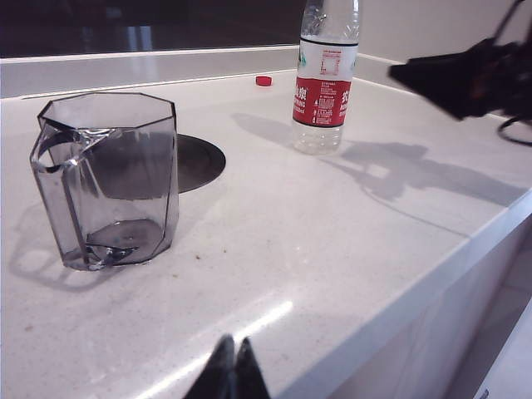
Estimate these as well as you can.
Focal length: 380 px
Would the bottle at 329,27 remain out ahead of the end effector after it moves 82 cm forward? (yes/no) Answer: No.
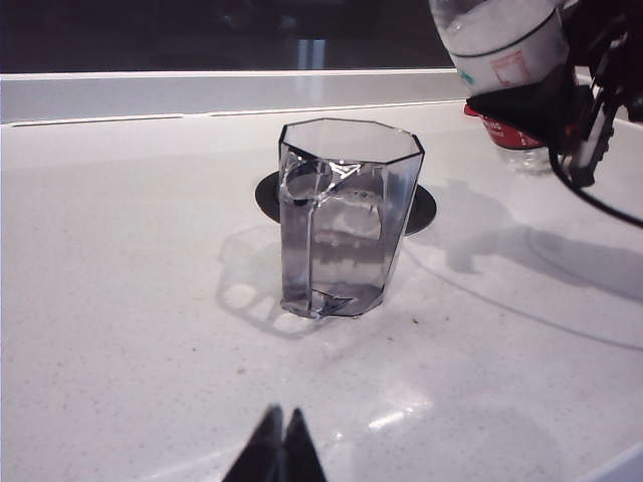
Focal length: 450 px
Would the bottle at 527,39 remain out ahead of the end effector after it moves 10 cm forward? (yes/no) Answer: Yes.
